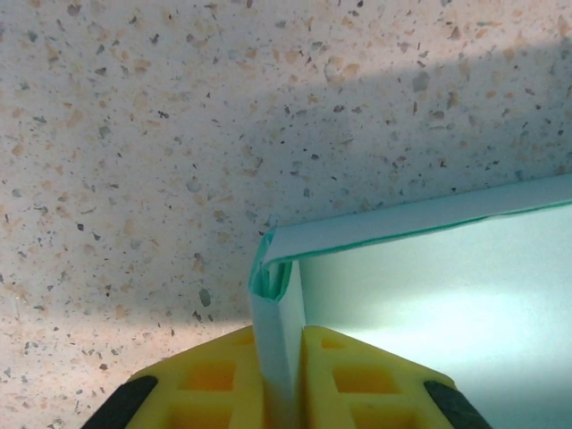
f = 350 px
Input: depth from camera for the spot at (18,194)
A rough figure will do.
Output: 99mm
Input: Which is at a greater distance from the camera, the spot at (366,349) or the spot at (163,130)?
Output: the spot at (163,130)
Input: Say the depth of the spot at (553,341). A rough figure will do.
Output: 104mm
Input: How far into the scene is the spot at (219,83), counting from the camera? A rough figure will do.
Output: 92mm
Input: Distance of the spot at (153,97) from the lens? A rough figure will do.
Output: 93mm
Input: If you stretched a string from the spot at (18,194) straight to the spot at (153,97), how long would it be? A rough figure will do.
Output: 49mm
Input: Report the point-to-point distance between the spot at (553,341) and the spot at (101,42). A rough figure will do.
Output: 155mm
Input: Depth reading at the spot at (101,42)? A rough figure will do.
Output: 91mm
